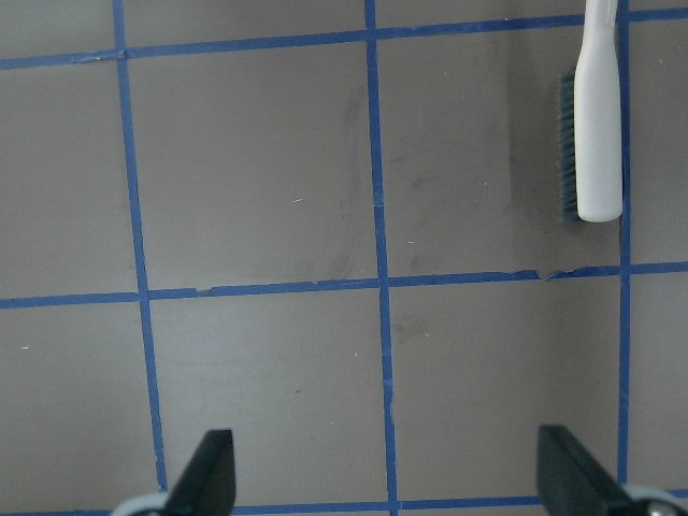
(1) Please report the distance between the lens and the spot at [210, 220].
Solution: ~19.7 inches
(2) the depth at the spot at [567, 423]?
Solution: ~20.1 inches
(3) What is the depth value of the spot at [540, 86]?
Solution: ~18.6 inches
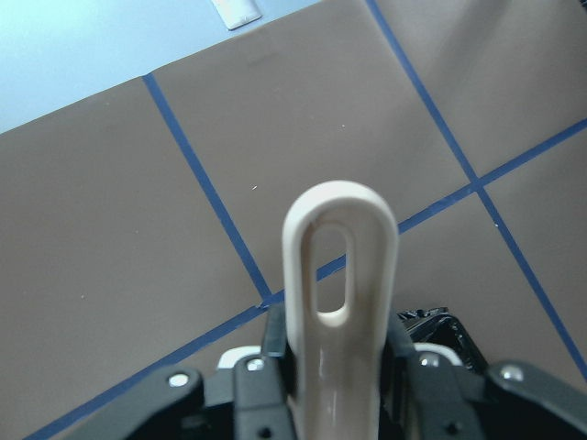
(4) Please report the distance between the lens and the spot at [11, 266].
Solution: ~13.7 inches
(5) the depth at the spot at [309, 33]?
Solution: ~16.8 inches
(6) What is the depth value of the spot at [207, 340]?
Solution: ~14.3 inches
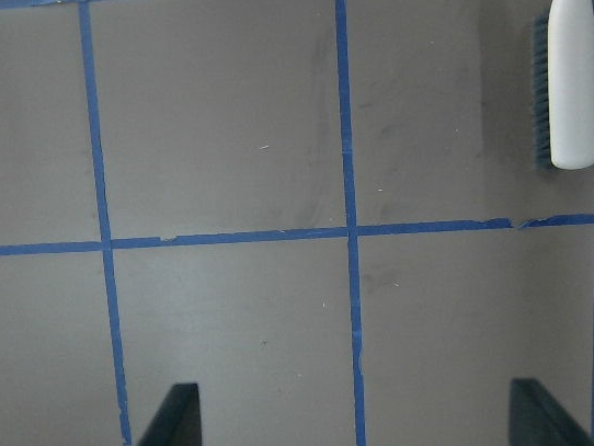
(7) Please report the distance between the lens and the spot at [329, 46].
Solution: ~18.6 inches
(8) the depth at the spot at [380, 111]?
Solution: ~18.8 inches
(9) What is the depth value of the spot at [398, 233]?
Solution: ~19.5 inches
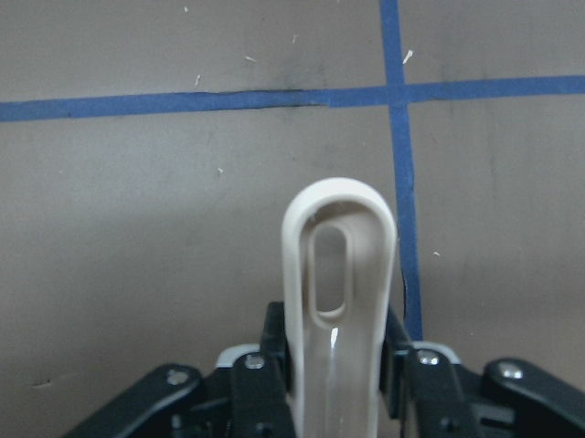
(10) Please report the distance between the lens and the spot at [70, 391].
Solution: ~8.6 inches
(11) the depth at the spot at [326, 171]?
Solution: ~8.9 inches
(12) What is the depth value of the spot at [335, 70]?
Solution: ~8.9 inches
